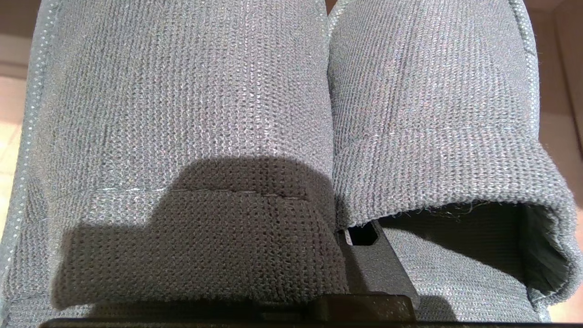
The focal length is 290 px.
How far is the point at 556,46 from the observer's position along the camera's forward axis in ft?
2.91

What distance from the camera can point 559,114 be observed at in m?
0.81

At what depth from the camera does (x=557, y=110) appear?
818mm

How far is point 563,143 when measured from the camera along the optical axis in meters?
0.79

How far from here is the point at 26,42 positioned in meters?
0.71

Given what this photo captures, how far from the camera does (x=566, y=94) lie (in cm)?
83.6

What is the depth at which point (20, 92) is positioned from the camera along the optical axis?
74.9cm
